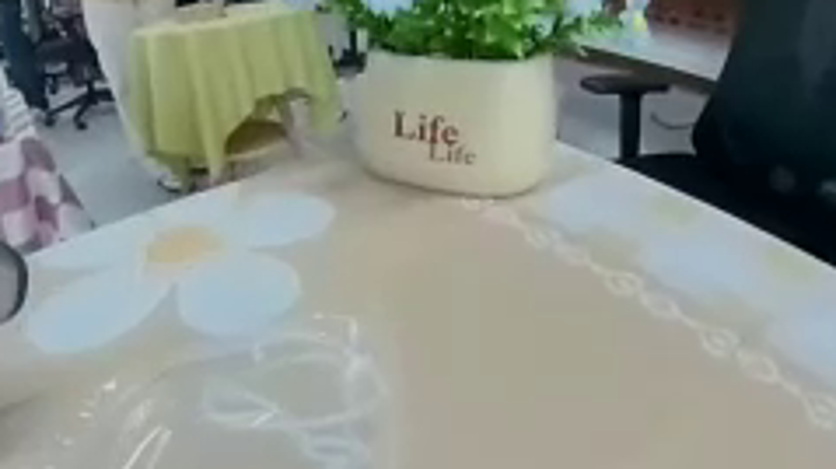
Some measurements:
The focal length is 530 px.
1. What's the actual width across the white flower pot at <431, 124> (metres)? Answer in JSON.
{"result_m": 0.071}
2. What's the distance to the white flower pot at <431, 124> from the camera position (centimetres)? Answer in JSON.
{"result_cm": 28.2}
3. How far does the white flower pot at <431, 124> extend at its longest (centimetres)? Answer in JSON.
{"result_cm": 11.8}
